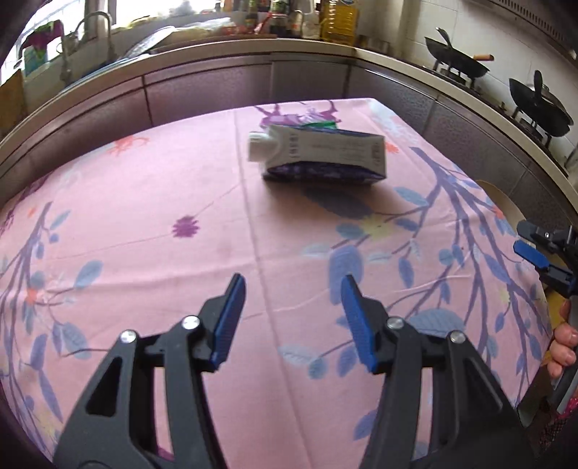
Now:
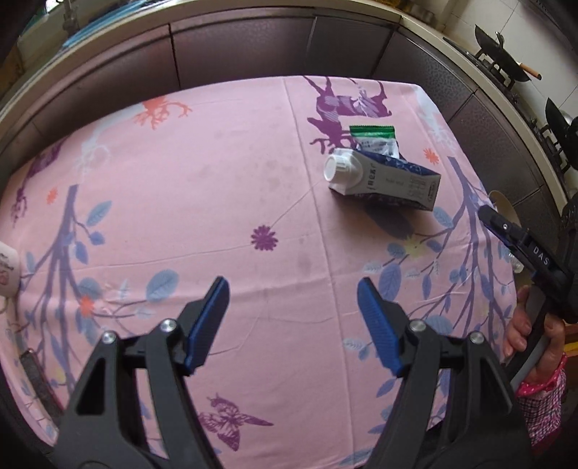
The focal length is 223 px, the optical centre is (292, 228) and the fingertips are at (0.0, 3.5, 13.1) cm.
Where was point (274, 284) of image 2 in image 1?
[188, 270]
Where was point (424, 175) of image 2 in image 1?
[360, 137]
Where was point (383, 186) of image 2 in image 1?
[310, 153]
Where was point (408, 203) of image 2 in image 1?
[349, 171]
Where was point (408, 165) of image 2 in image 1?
[338, 130]
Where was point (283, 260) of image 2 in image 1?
[201, 246]
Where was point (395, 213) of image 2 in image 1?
[345, 195]
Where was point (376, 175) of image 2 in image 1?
[298, 143]
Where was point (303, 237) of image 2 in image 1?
[227, 223]
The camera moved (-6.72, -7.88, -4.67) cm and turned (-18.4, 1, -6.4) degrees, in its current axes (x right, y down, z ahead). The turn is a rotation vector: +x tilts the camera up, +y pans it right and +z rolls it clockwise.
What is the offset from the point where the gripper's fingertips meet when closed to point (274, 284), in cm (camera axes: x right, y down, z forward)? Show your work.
Same point in image 1: (188, 270)
Lens distortion: small
Without the rotation = (188, 270) rotated by (18.4, -1, 6.4) degrees = (183, 186)
Parallax in y = 186 - 284 = -98 px
Pixels from centre = 186 - 228 = -42 px
Depth = (focal length * move down - pixels from centre * move ahead) / parallax = (223 * (-7.88) - (-42) * (-4.67)) / (-98) = (-1757.24 - 196.14) / (-98) = -1953.38 / (-98) = 19.9 cm
Right of the camera = (x - centre x) * depth / focal length = (274 - 292) * 19.9 / 223 = -1.6 cm
Down from the camera = (y - centre y) * depth / focal length = (284 - 228) * 19.9 / 223 = 5.0 cm
From the fingertips = (right, down, depth) - fingertips = (-1.6, 5.0, 19.9) - (0.0, 3.5, 13.1) = (-1.6, 1.5, 6.8) cm
If I closed now, would that point be between the fingertips? no
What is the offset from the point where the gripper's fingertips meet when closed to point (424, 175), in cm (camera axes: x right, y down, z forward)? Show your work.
Same point in image 1: (360, 137)
Lens distortion: noticeable, but triangulation still works here
Without the rotation = (360, 137) rotated by (18.4, -1, 6.4) degrees = (386, 49)
Parallax in y = 49 - 175 = -126 px
Pixels from centre = 49 - 228 = -179 px
Depth = (focal length * move down - pixels from centre * move ahead) / parallax = (223 * (-7.88) - (-179) * (-4.67)) / (-126) = (-1757.24 - 835.93) / (-126) = -2593.17 / (-126) = 20.6 cm
Right of the camera ≈ 14.3 cm
Down from the camera ≈ -5.8 cm
From the fingertips = (right, down, depth) - fingertips = (14.3, -5.8, 20.6) - (0.0, 3.5, 13.1) = (14.3, -9.3, 7.5) cm
If I closed now, would that point be between the fingertips? no
